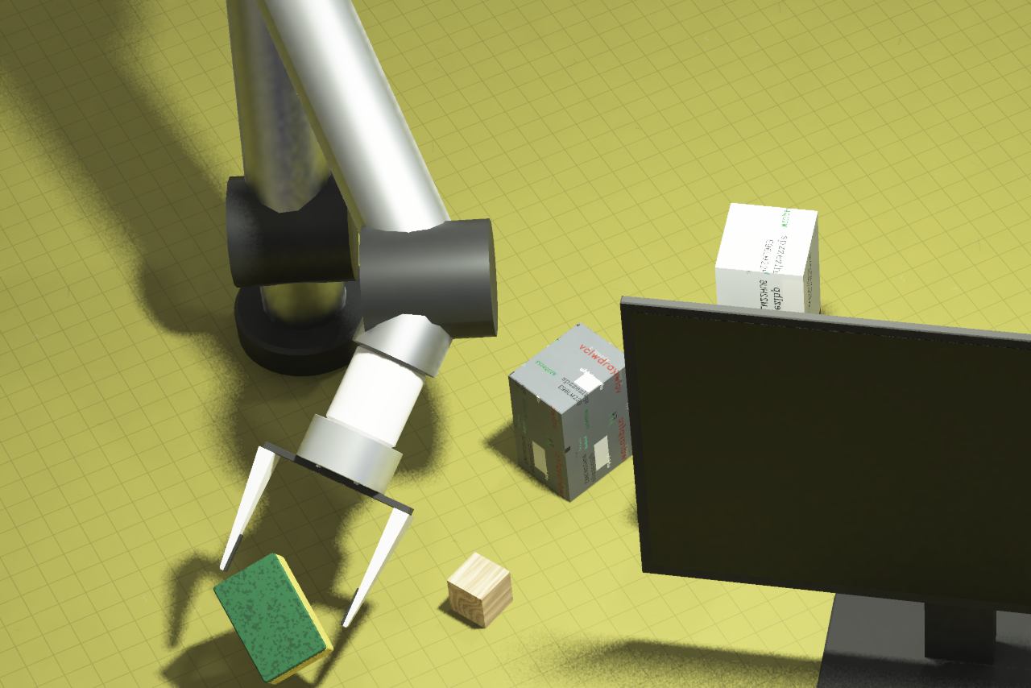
What is the depth value of the sponge located at column 273, row 619?
Answer:
3.30 meters
Nearer to camera: the spot at column 693, row 376, or the spot at column 965, row 306?
Answer:
The spot at column 693, row 376
Length of the straight line joining the sponge located at column 273, row 619 and the box located at column 572, row 412?
Answer:
0.31 meters
How far does the spot at column 145, row 486 lie from the point of view of this shot?
Answer:
3.53 meters
From the spot at column 145, row 486, how far is the cube located at column 480, row 590?
Answer:
0.34 meters
